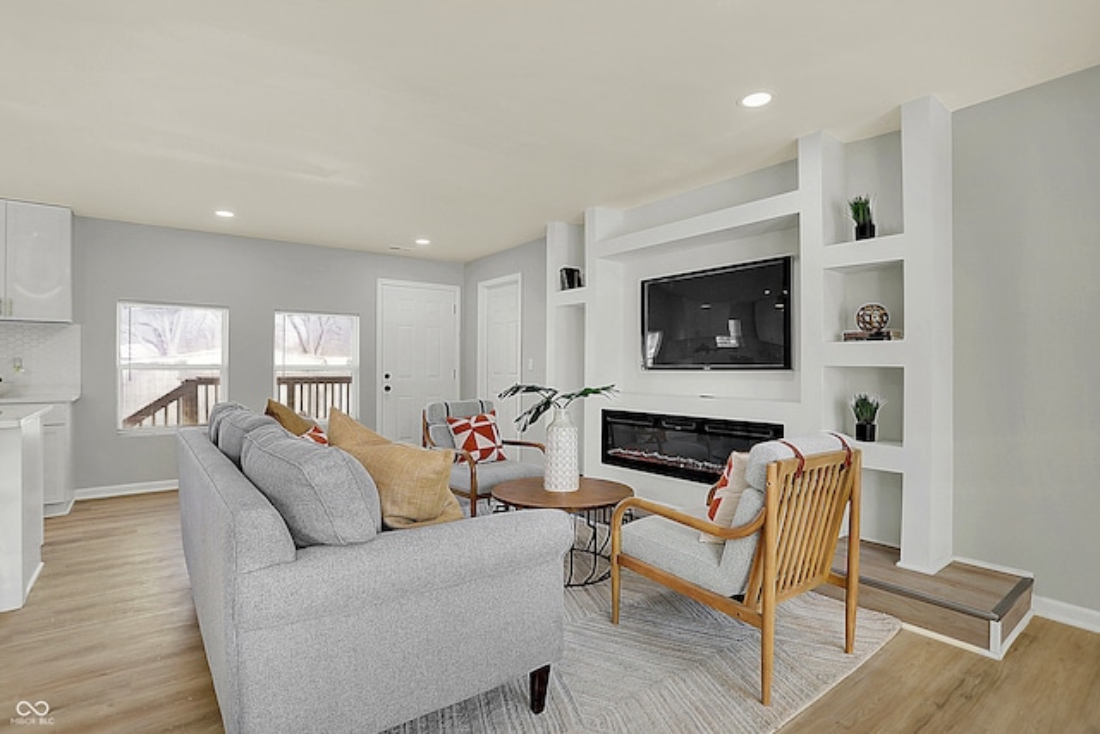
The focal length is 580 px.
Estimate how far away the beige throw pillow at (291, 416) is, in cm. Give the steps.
Opposite edges: (266, 402), (320, 431)
Real size ≈ 32.7 cm
Size in pixels = √((320 − 266)² + (431 − 402)²) = 61 px
Distance from the camera = focal length × real size ÷ size in pixels = 580 × 32.7 ÷ 61 = 310.9 cm
